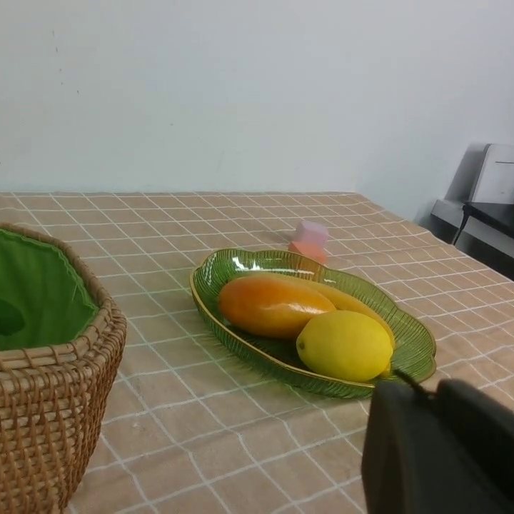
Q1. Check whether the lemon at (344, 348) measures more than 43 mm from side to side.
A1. Yep.

